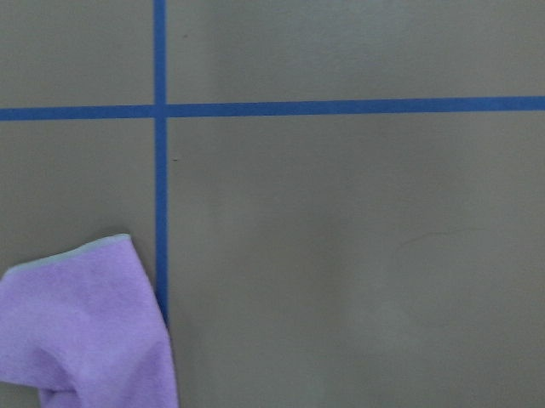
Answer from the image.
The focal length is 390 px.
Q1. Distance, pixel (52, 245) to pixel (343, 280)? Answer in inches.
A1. Approximately 9.3 in.

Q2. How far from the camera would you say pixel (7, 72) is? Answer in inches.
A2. Approximately 12.7 in.

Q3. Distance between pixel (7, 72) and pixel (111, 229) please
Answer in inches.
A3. Approximately 6.2 in.

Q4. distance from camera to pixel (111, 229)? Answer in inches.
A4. Approximately 12.5 in.

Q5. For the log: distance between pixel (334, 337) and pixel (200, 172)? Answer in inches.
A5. Approximately 6.4 in.

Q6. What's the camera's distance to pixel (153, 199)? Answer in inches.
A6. Approximately 12.2 in.

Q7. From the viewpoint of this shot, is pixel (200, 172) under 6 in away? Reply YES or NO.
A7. NO.

